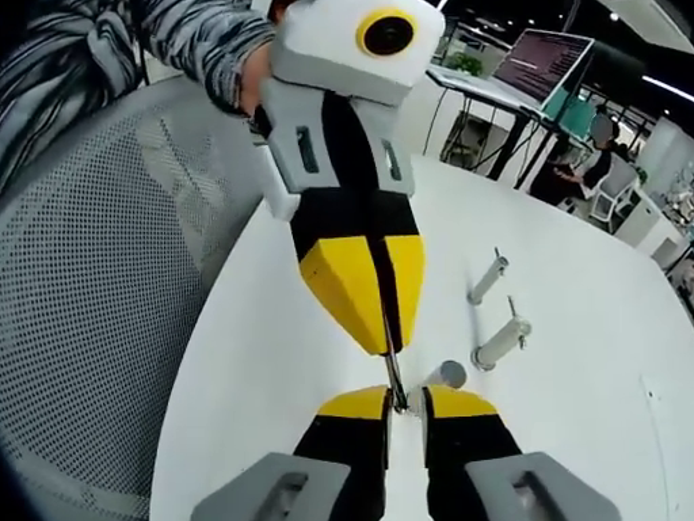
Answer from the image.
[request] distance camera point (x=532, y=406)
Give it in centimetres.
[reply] About 20.3 cm.
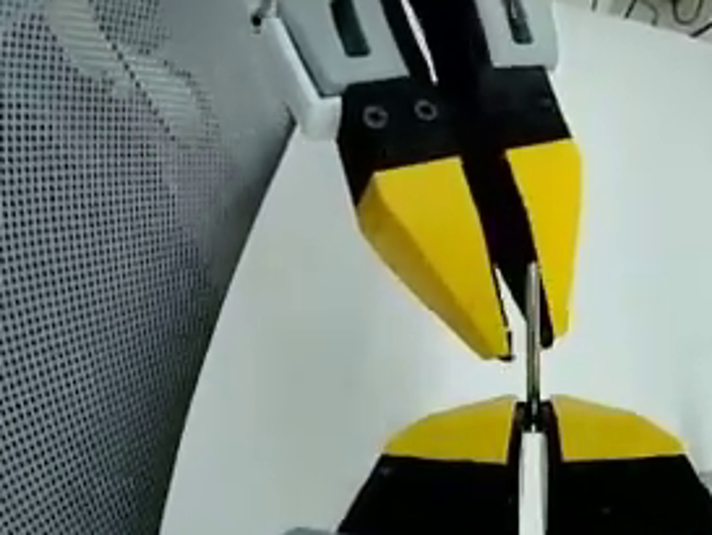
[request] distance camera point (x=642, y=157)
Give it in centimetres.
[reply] About 32.9 cm.
